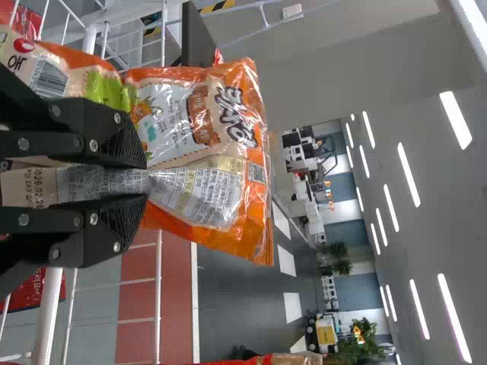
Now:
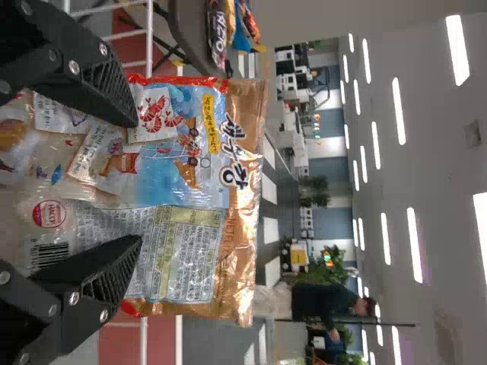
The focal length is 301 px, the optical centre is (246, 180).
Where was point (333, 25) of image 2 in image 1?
[333, 108]
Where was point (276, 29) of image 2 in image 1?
[280, 115]
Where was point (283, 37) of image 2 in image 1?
[287, 122]
